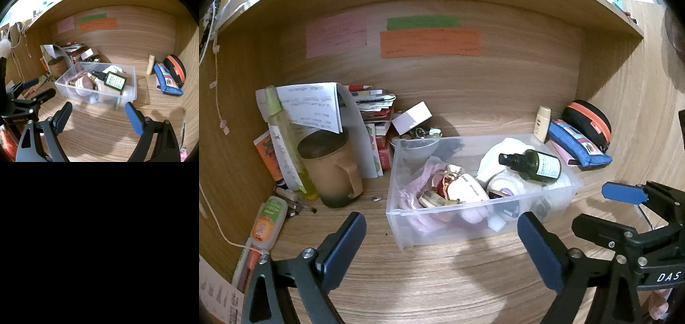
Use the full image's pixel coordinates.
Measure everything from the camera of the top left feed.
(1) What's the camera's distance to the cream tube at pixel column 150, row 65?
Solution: 11.7 inches
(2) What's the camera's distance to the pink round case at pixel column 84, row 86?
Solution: 8.9 inches
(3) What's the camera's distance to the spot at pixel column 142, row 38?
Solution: 11.1 inches
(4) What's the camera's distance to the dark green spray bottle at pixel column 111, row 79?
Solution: 7.3 inches
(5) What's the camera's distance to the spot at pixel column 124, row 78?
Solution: 7.2 inches
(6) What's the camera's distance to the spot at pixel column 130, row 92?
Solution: 7.3 inches
